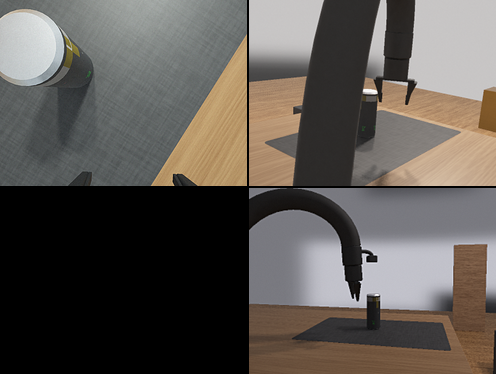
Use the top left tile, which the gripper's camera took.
Tell me the distance from the viewpoint to the spot at pixel [157, 170]. Measure in centimetres.
25.4
What's the distance from my viewpoint to the spot at pixel [197, 105]? Measure in centimetres.
25.3
Give the depth of the can @ [40, 52] relative to the camera. Measure in centimetres.
11.6
The spot at pixel [43, 74] or the spot at pixel [47, 93]: which one is nearer the camera?
spot at pixel [43, 74]
Range to the spot at pixel [95, 62]? Measure in centimetres.
25.0
